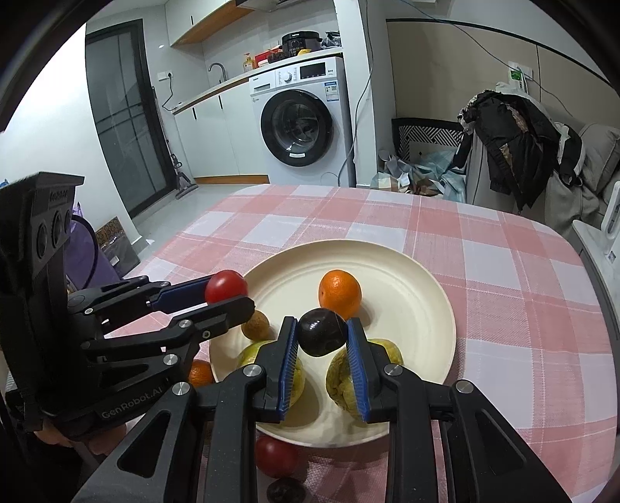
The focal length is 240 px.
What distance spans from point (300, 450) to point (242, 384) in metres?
0.103

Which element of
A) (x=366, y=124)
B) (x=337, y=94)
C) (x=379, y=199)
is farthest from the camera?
(x=366, y=124)

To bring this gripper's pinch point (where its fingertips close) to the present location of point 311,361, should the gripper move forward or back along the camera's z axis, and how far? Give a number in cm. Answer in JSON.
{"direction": "forward", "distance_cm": 4.9}

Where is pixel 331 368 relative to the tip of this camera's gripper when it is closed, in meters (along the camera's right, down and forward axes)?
(0.006, 0.024, 0.005)

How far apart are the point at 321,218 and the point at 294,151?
1.148 meters

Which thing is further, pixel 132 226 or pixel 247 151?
pixel 247 151

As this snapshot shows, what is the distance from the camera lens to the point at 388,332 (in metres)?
0.186

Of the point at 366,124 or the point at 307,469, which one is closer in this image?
the point at 307,469

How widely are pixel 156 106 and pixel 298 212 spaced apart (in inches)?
97.83

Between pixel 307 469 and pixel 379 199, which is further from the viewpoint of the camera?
pixel 379 199

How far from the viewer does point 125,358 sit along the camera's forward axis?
0.079 m

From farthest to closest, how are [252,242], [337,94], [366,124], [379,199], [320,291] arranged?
[366,124] > [337,94] > [379,199] > [252,242] > [320,291]

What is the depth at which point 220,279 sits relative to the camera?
14.9 cm

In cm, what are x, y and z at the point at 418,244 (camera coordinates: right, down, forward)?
(12.1, -3.0, 27.3)

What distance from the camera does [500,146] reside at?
572 millimetres

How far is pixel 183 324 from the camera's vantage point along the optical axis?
0.343 feet

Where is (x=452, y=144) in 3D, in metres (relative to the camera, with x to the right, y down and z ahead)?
(0.921, -0.865, 1.296)

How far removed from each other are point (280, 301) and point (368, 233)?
148 mm

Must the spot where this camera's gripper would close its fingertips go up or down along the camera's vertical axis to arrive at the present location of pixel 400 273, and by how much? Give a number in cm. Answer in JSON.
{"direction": "up", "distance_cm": 3.2}

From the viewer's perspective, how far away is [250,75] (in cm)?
112.3

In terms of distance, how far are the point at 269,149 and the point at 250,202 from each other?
1.140 m

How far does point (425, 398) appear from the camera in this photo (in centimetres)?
6.3

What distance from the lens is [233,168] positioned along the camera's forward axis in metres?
1.867

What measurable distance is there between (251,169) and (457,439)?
6.631 ft

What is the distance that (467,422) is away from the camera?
0.164 feet

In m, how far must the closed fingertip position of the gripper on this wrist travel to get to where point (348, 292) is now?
0.060

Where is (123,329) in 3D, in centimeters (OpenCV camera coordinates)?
(-26.6, 8.2, 23.0)
